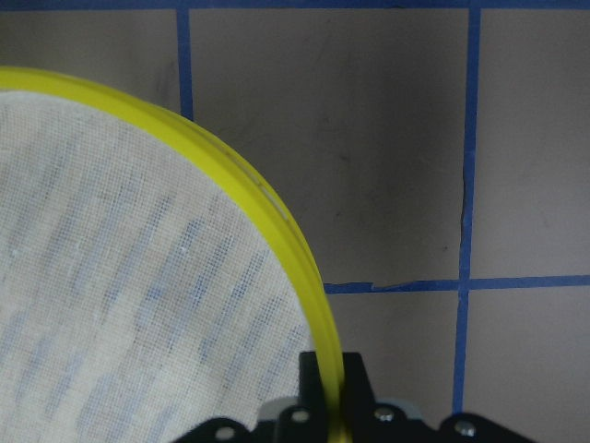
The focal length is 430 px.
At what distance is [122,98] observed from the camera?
0.390ft

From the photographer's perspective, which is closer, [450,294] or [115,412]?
[115,412]

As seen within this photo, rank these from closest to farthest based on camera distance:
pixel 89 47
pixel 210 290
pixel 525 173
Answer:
pixel 210 290 → pixel 89 47 → pixel 525 173

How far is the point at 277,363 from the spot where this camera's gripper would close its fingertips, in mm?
20

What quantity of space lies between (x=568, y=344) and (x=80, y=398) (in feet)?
1.348

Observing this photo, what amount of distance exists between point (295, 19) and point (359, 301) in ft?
0.799

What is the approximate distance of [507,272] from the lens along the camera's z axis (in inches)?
15.14

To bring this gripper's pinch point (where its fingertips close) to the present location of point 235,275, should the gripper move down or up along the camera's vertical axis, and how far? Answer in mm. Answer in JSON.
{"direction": "up", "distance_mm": 38}

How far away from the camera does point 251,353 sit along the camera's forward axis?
0.542ft

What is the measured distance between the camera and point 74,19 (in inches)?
13.12

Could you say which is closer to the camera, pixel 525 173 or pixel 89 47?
pixel 89 47

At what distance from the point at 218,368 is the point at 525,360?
343 mm

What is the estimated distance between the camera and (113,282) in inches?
6.92

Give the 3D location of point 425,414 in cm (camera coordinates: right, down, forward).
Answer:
(11.8, 18.5, 40.2)

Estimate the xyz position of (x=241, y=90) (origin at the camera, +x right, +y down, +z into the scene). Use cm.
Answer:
(-4.8, -10.4, 34.8)

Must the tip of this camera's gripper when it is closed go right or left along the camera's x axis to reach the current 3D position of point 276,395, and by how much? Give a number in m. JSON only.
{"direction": "left", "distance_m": 0.020}

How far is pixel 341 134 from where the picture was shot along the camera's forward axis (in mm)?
357

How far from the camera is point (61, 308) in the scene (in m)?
0.179

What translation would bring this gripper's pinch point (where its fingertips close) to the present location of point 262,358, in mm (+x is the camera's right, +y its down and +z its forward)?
(-26, -6, 4)

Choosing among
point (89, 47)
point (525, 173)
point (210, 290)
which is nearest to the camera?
point (210, 290)

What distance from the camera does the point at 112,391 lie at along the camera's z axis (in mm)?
181

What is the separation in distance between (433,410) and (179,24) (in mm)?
407

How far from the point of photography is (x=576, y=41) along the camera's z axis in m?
0.355

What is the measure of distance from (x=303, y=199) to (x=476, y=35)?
0.196m

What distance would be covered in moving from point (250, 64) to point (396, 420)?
0.302 m

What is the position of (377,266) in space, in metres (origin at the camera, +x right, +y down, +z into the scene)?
(0.068, 0.042, 0.377)
